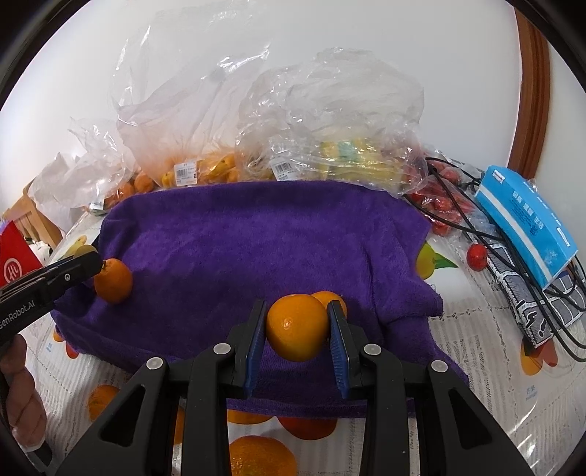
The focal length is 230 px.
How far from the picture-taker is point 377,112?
0.165 meters

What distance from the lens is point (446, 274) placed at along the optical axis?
17.6 centimetres

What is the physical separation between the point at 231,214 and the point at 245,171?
6.0 centimetres

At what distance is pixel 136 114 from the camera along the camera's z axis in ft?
0.398

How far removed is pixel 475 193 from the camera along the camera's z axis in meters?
0.224

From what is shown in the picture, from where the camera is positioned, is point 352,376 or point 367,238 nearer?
point 352,376

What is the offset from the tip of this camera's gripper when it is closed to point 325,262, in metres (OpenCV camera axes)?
(0.024, -0.025, 0.066)

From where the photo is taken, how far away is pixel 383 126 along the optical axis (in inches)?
6.97

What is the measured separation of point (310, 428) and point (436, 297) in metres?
0.110

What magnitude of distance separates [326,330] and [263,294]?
0.282 ft

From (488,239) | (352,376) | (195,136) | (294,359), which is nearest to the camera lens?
(352,376)

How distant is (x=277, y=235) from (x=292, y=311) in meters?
0.135

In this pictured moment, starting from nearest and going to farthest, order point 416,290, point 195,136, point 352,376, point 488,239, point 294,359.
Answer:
point 352,376, point 294,359, point 416,290, point 488,239, point 195,136

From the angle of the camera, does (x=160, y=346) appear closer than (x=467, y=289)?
Yes

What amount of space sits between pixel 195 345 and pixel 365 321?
12.4cm

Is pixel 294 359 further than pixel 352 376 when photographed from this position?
Yes

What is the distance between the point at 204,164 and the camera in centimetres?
29.3

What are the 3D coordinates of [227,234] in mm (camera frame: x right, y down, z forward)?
(-74, -16, 231)

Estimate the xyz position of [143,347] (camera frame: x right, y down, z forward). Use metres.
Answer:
(-0.123, 0.079, 0.138)

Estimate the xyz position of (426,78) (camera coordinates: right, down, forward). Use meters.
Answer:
(0.225, -0.296, 0.258)

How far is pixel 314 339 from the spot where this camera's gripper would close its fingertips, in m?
0.035

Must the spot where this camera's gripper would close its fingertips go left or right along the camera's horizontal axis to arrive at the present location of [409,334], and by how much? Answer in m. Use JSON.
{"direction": "right", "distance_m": 0.064}

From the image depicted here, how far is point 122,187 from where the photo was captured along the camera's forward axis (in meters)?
0.293

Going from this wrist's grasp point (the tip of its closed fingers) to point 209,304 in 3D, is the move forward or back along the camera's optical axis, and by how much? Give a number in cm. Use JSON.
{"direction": "forward", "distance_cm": 4.0}

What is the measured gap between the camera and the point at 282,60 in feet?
0.902

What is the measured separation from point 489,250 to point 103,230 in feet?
1.469

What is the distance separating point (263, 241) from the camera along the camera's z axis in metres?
0.220
